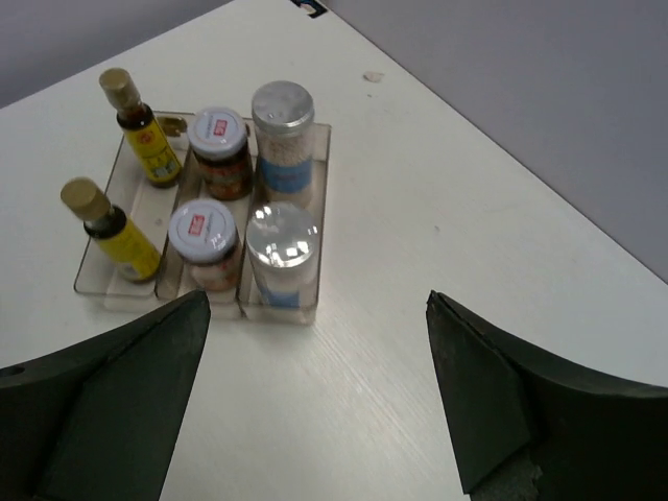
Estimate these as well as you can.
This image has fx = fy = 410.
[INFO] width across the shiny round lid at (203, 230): 0.061 meters.
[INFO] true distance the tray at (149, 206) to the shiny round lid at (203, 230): 0.159 meters.
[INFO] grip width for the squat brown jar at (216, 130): 0.055 meters.
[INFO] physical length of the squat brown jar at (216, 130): 0.106 meters.
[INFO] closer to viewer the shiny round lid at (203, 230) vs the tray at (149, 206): The shiny round lid.
